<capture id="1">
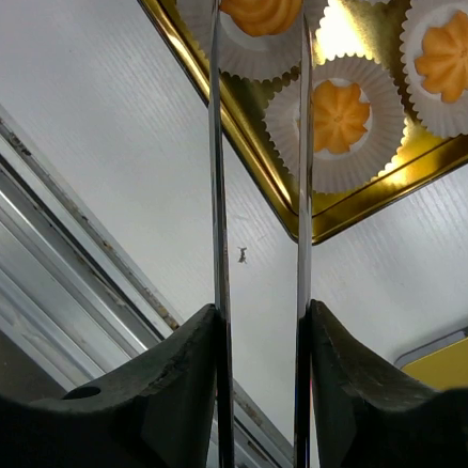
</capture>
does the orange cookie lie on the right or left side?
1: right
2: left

1: right

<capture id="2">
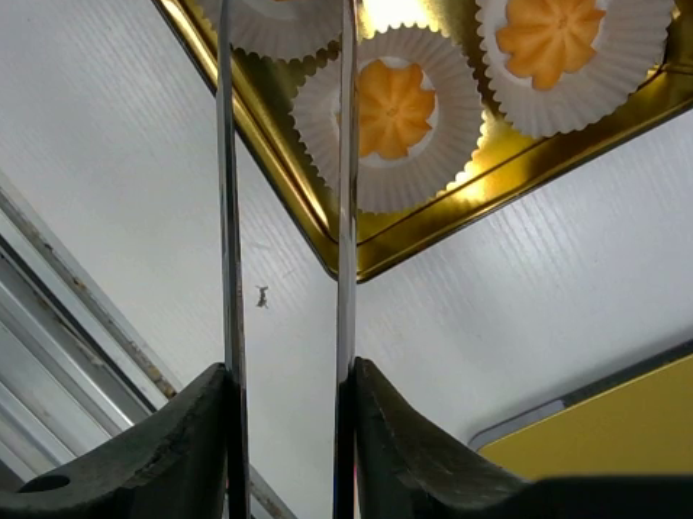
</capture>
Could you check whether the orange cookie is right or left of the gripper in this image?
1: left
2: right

2: right

